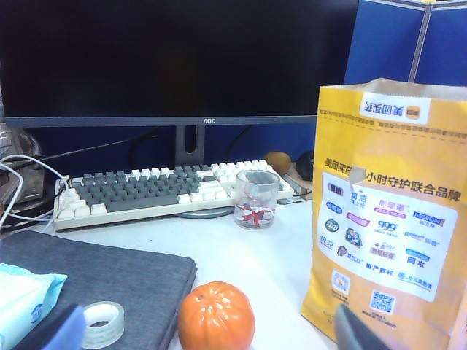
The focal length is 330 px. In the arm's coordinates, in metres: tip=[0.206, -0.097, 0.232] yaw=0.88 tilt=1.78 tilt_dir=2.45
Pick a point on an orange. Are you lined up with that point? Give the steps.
Orange: at (215, 318)
Where the gripper would land, going straight down: below the image
Offset right in the image ≈ -0.011 m
Offset up in the image ≈ 0.174 m
Image right, in the arm's axes = (cos(yaw), sin(yaw)) = (cos(0.88), sin(0.88)) = (0.637, 0.771)
Image up, in the arm's axes = (-sin(yaw), cos(yaw)) = (-0.771, 0.637)
Move = offset right * image right + offset up * image up = -0.011 * (0.637, 0.771) + 0.174 * (-0.771, 0.637) = (-0.141, 0.102) m
Target = tip + move = (0.206, -0.097) + (-0.141, 0.102) = (0.065, 0.005) m
Length of the move = sqrt((-0.141)^2 + 0.102^2) = 0.174 m
Lined up (within 0.02 m)? 0.174 >= 0.02, so no
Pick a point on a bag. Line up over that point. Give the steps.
Bag: at (391, 218)
Where the gripper would land, going straight down: below the image
Offset right in the image ≈ 0.133 m
Offset up in the image ≈ 0.172 m
Image right, in the arm's axes = (cos(yaw), sin(yaw)) = (cos(0.88), sin(0.88)) = (0.637, 0.771)
Image up, in the arm's axes = (-sin(yaw), cos(yaw)) = (-0.771, 0.637)
Move = offset right * image right + offset up * image up = 0.133 * (0.637, 0.771) + 0.172 * (-0.771, 0.637) = (-0.048, 0.212) m
Target = tip + move = (0.206, -0.097) + (-0.048, 0.212) = (0.158, 0.115) m
Length of the move = sqrt((-0.048)^2 + 0.212^2) = 0.217 m
Lined up before moving (within 0.02 m)? 0.217 >= 0.02, so no
